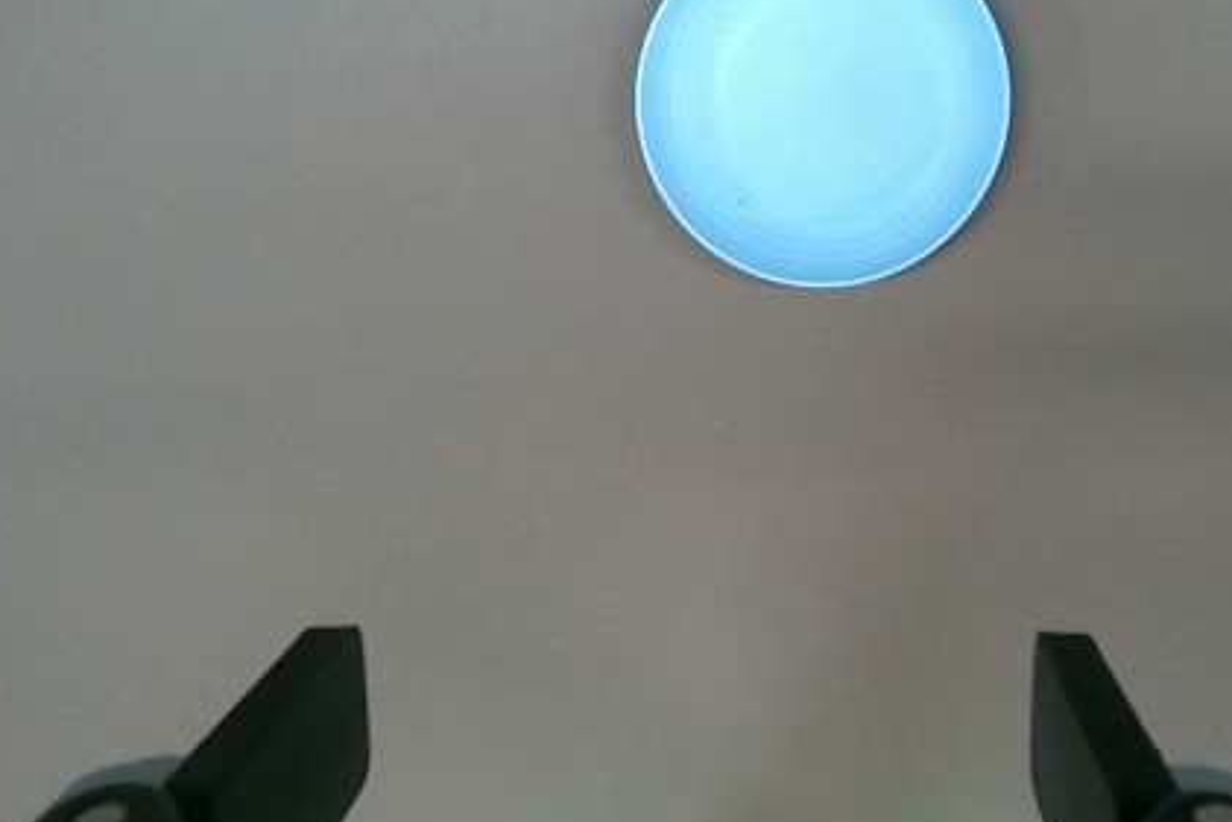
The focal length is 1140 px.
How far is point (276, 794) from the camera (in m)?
0.124
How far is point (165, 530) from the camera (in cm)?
70.3
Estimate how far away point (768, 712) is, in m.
0.698
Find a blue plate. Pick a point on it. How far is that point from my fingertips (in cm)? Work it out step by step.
Where the fingertips would meet: pixel (699, 698), depth ≈ 16.4 cm
Blue plate: pixel (823, 68), depth ≈ 61.8 cm
Forward = object depth - fingertip depth = 61.8 - 16.4 = 45.4 cm
Right of the fingertips ≈ 3.9 cm
Down from the fingertips ≈ -17.2 cm
Distance = √(forward² + right² + down²) = √(45.4² + 3.9² + (-17.2)²) = 48.7 cm
